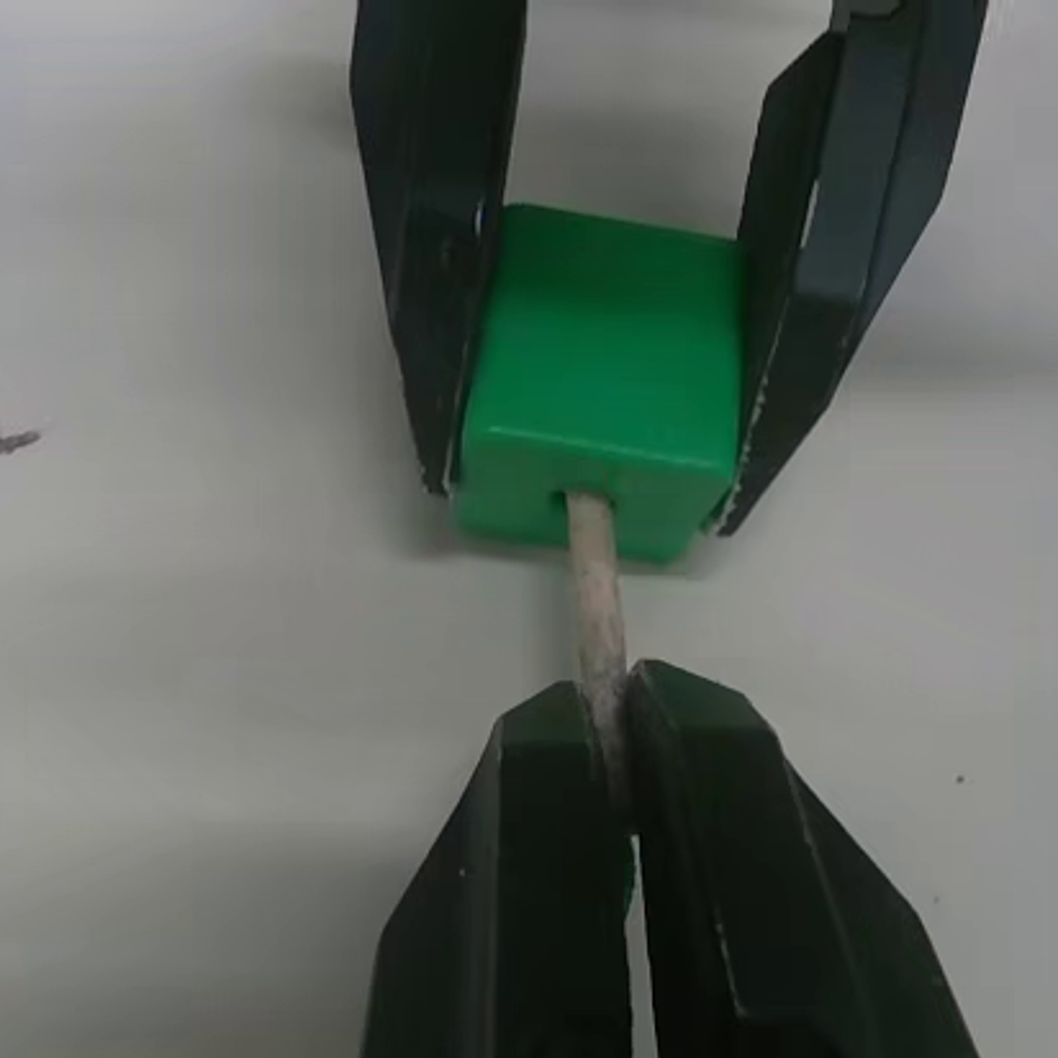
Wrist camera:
Q: For a 6 cm opening, is the dark green cube at pixel <604, 386> narrow enough?
A: Yes.
Q: distance camera the dark green cube at pixel <604, 386>
A: About 10.5 cm.
